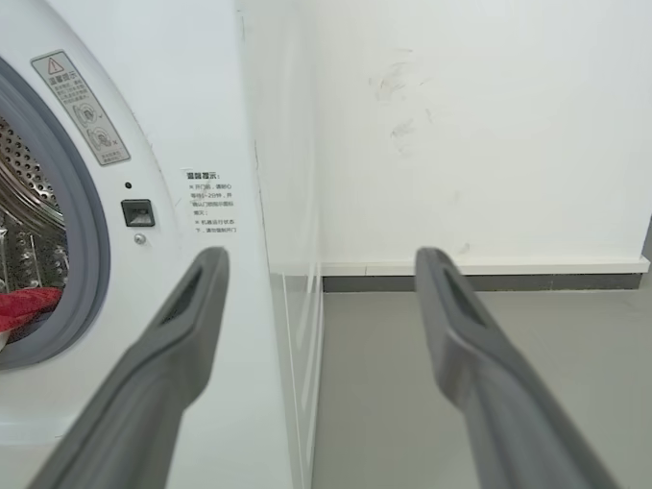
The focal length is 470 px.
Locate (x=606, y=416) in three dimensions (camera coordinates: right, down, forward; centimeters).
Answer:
(44.2, 27.1, 75.7)

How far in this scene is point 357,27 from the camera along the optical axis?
81.6 centimetres

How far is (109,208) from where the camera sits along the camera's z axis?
1.178ft

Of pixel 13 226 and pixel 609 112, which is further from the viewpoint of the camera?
pixel 609 112

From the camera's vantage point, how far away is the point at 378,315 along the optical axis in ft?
3.32

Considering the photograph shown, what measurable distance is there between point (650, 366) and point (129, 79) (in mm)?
943

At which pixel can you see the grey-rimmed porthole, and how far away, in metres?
(84, 211), 0.358 metres

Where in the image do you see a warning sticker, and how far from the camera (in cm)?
(81,108), 32.0 cm

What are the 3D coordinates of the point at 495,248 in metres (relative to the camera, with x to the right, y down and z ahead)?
(0.355, 0.006, 1.003)

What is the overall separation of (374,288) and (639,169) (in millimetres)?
570

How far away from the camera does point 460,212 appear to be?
3.190 ft

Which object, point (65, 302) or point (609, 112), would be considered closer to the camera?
point (65, 302)

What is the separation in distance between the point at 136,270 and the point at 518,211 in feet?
2.60

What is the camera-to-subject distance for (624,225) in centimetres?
95.6

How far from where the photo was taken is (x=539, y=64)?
82.3cm

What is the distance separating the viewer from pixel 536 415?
0.07m

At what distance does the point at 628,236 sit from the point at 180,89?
38.55 inches

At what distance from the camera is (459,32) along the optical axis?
80.8 cm

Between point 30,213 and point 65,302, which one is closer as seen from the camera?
point 65,302

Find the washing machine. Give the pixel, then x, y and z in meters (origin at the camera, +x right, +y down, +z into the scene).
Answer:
[181,9], at (-0.084, -0.138, 0.269)
